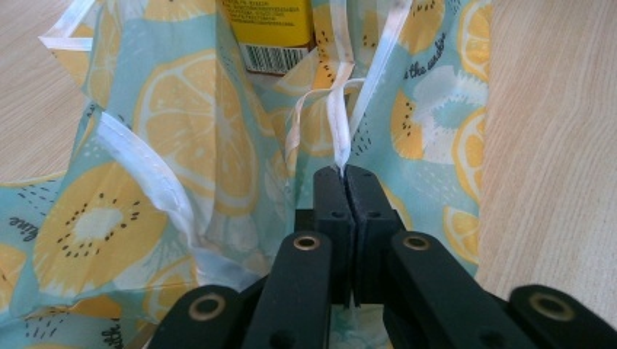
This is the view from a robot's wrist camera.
How far does the camera sit from the surface at x=565, y=38?
7 inches

Given 9 inches, is the surface at x=494, y=290 nearer the camera than that?
Yes

Is the surface at x=587, y=73 in excess of 4.6 inches from the lens?
Yes

Given the surface at x=435, y=48 and the surface at x=333, y=199, return the one farther from the camera.
The surface at x=435, y=48

Q: distance between the surface at x=565, y=38 and the surface at x=587, y=73?
1 inch

